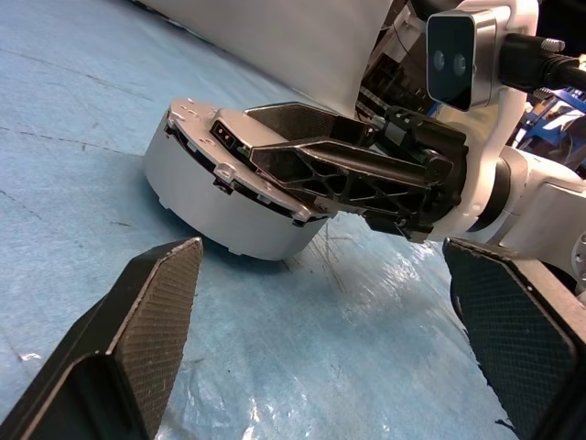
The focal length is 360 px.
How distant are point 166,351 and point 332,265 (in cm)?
15.2

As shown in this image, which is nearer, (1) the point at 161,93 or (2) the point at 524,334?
(2) the point at 524,334

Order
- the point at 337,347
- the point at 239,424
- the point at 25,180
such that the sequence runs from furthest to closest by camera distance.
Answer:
the point at 337,347, the point at 25,180, the point at 239,424

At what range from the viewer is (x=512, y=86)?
0.146 meters

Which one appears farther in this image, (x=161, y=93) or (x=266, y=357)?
(x=161, y=93)

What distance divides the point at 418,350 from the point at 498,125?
123 millimetres

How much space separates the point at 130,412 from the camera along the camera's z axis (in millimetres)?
62

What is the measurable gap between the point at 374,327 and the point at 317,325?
0.143 ft

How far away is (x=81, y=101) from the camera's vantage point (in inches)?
7.81

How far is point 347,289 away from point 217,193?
10.3 cm

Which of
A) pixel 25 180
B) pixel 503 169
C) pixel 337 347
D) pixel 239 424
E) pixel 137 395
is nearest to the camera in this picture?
pixel 137 395

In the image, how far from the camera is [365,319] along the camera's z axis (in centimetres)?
19.2

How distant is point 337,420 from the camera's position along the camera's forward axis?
0.125 m

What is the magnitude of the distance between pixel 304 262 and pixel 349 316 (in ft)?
0.125

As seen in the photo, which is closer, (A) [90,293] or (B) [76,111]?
(A) [90,293]

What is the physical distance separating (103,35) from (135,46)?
0.034m

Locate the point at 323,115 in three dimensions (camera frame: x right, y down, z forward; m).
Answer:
(0.016, -0.058, 0.195)

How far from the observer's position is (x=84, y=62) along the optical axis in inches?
9.55

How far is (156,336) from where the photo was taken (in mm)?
69

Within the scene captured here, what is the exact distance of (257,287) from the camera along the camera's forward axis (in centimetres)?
15.7

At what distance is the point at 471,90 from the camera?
5.90 inches

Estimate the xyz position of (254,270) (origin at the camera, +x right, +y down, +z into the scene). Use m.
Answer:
(-0.018, 0.021, 0.165)

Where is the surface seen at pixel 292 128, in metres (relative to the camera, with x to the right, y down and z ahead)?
(-0.001, -0.050, 0.192)
